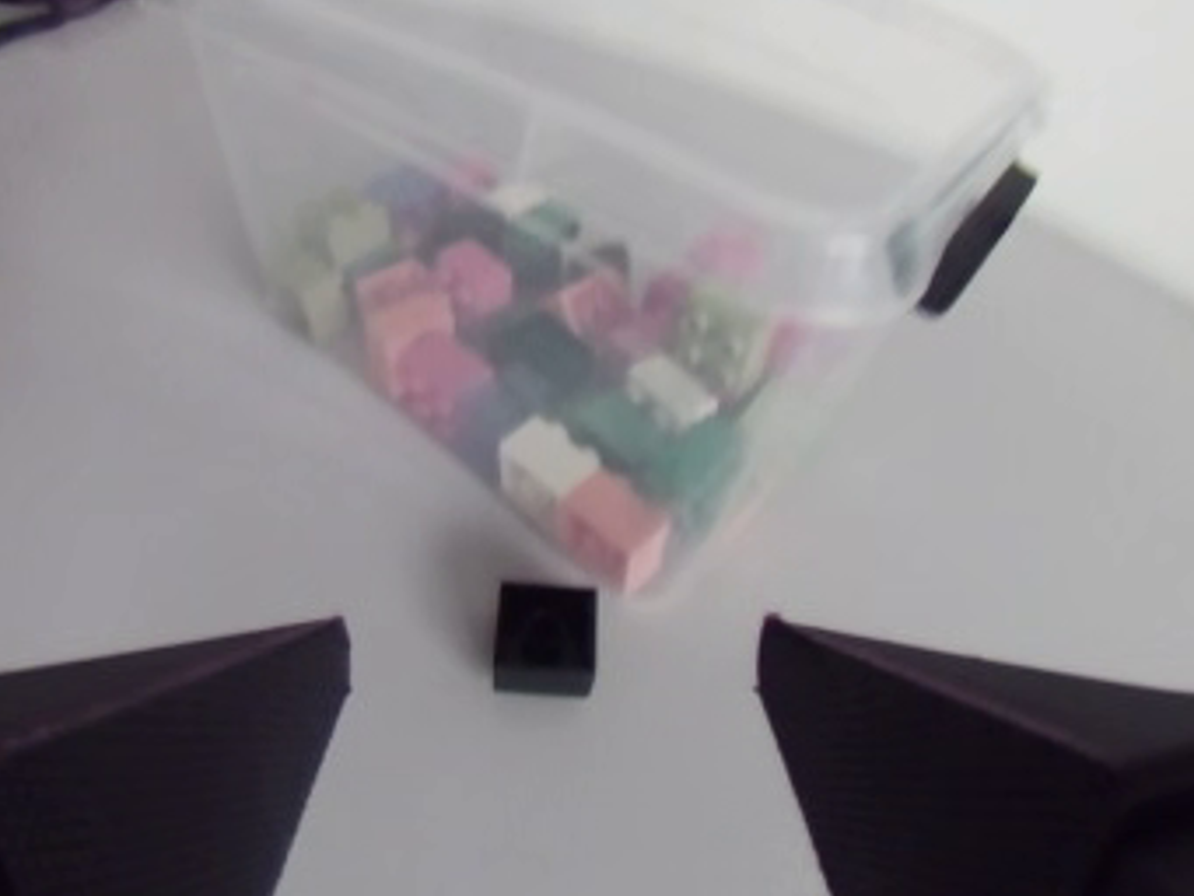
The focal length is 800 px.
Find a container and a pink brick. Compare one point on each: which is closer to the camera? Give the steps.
Container: at (614, 145), depth: about 14.2 cm
Pink brick: at (614, 526), depth: about 26.3 cm
Comparison: 14.2 < 26.3
Closer to the camera: container
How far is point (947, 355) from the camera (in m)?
0.39
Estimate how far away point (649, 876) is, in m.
0.21
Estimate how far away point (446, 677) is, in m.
0.26
